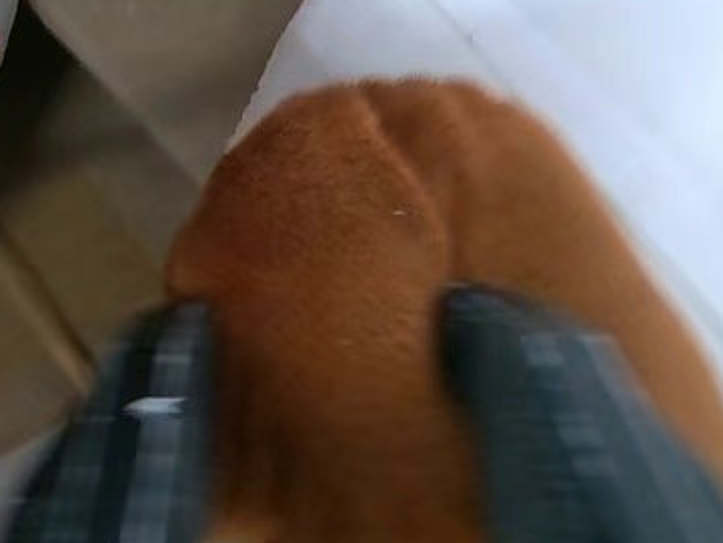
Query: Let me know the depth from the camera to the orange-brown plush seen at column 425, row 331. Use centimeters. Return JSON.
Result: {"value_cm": 9.7}
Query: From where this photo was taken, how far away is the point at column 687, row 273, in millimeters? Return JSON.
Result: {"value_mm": 164}
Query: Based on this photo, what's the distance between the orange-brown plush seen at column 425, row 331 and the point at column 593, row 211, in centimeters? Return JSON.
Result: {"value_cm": 3.9}
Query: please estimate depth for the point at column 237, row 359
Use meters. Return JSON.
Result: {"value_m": 0.098}
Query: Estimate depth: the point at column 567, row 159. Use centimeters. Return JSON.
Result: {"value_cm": 12.8}
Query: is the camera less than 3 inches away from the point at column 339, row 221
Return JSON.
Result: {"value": false}
